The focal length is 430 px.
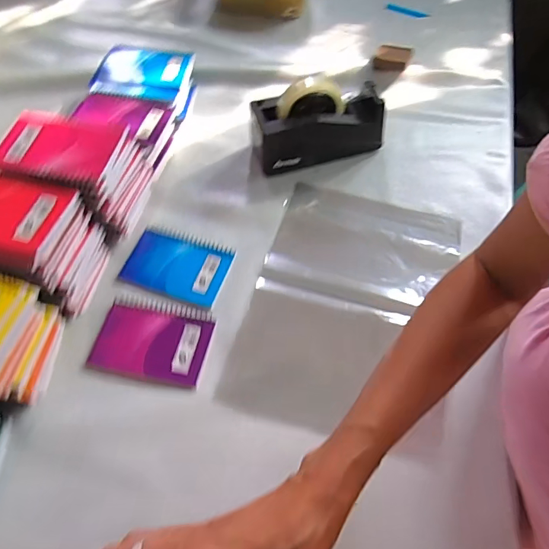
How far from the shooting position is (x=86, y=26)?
2.753 feet

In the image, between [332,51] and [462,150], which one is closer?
[462,150]

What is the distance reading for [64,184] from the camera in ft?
1.64

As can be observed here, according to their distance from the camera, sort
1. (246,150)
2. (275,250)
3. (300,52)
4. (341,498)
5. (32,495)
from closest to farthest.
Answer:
(341,498) → (32,495) → (275,250) → (246,150) → (300,52)

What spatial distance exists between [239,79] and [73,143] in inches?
14.49

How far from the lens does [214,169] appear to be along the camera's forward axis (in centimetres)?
65.9

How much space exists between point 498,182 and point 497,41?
1.426ft

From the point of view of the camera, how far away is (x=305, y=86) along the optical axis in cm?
57.8

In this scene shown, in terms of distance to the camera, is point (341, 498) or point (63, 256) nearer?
point (341, 498)

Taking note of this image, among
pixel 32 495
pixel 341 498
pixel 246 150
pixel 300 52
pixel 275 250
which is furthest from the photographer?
pixel 300 52

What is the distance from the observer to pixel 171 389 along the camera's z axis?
0.51 metres

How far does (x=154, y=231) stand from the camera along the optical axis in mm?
606

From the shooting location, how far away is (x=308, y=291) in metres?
0.57

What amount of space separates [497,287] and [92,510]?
1.409ft

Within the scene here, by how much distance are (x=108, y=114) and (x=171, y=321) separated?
1.126 ft

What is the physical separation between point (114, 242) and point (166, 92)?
10.19 inches

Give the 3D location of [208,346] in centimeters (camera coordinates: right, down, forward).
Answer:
(-7.6, 8.3, 53.1)

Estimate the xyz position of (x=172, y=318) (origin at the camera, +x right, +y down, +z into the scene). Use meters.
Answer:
(-0.123, 0.051, 0.550)

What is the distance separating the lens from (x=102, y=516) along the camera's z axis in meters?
0.46

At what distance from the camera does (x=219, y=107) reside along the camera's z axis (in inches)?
29.51

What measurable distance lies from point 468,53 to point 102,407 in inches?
35.36

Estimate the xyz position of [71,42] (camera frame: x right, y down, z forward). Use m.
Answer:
(-0.391, -0.449, 0.819)
